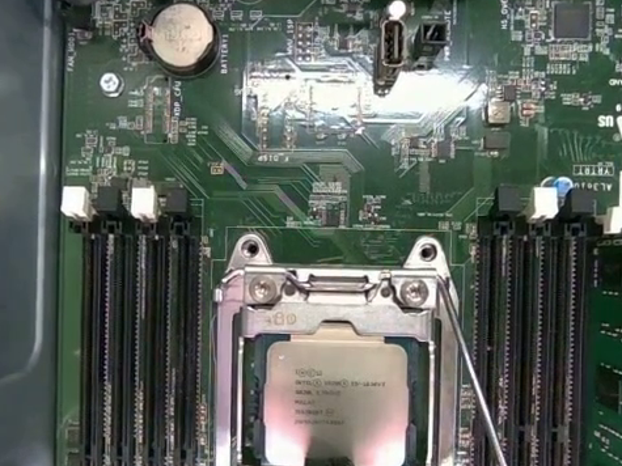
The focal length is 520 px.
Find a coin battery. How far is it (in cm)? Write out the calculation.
Location: (181, 39)
Endpoints: (160, 8), (202, 72)
Span in pixels = sqrt((202 - 160)^2 + (72 - 8)^2) = 77 px
Physical span: about 2.3 cm
Distance from the camera = focal length * physical span / span in pixels = 520 * 2.3 / 77 = 15.5 cm
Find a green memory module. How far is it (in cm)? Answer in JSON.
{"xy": [613, 390], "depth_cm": 14.3}
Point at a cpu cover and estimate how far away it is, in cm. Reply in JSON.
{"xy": [233, 390], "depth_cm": 16.3}
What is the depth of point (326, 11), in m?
0.17
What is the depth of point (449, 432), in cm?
16.2
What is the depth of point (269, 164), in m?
0.17
